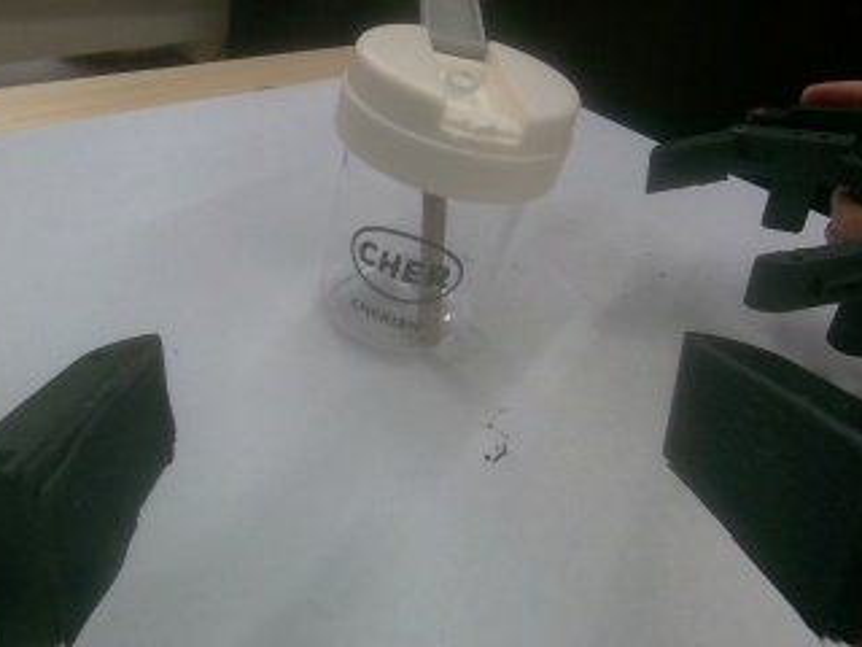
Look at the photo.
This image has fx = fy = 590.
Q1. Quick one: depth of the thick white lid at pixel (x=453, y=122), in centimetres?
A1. about 17 cm

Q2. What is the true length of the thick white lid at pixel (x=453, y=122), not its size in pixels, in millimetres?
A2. about 75 mm

